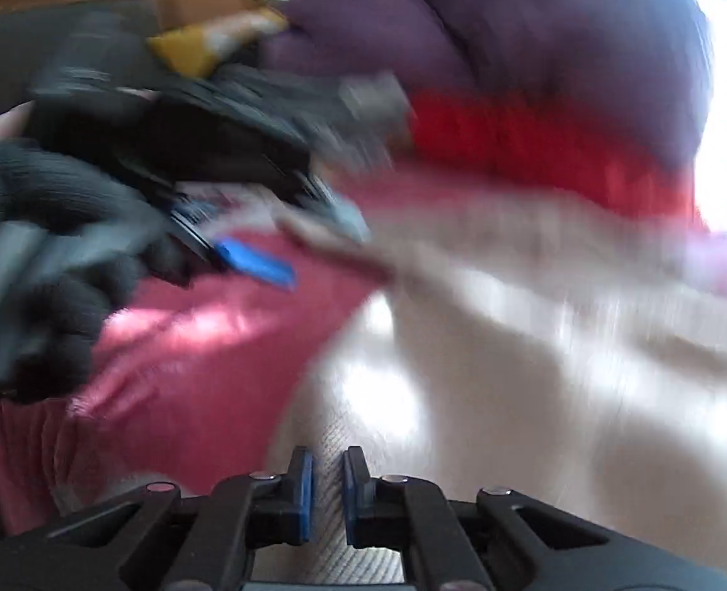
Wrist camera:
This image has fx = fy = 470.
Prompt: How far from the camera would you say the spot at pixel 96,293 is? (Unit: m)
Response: 0.156 meters

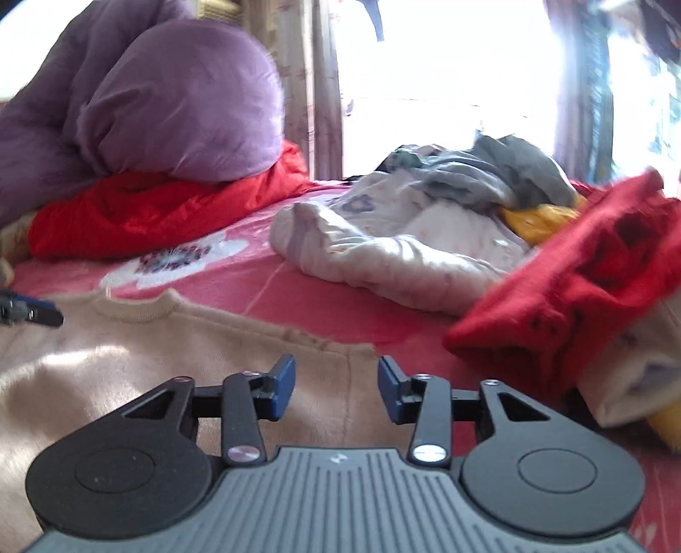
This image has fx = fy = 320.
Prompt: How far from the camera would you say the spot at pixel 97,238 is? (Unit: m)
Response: 0.413 meters

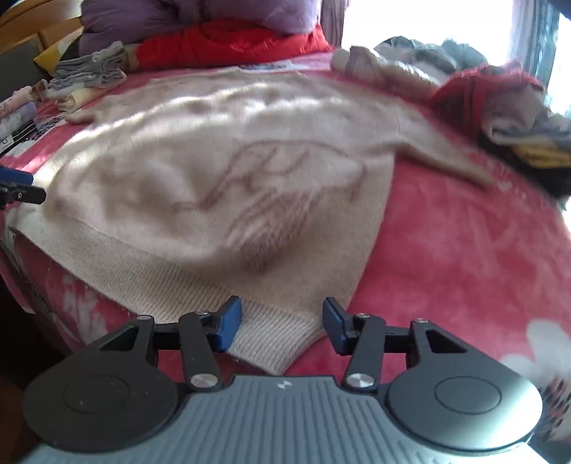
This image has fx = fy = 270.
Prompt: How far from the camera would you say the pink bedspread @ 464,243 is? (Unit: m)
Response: 0.196 meters

